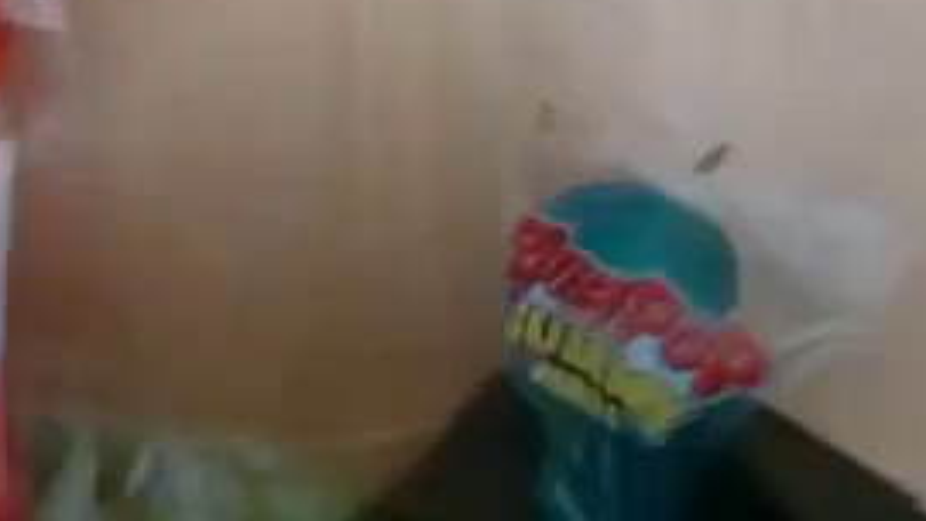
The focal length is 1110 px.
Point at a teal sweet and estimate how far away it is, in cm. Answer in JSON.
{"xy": [632, 361], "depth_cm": 8.4}
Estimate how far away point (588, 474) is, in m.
0.09
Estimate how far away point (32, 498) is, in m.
0.09
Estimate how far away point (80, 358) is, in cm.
10.4
